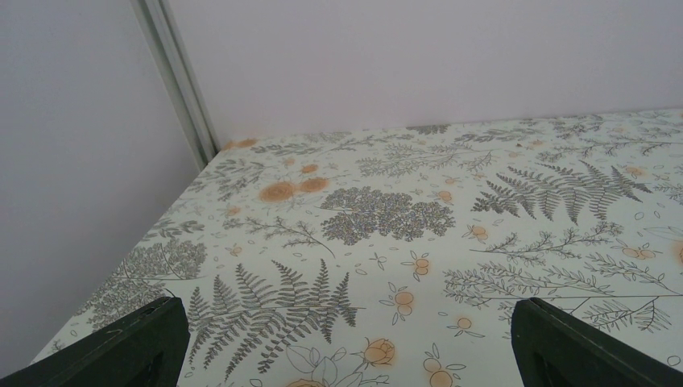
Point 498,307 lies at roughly 22.9 centimetres from the camera.
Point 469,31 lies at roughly 40.9 centimetres from the camera.
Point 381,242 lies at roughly 29.7 centimetres from the camera.
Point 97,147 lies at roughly 34.4 centimetres from the camera.
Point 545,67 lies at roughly 42.1 centimetres from the camera.
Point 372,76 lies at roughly 45.3 centimetres from the camera.
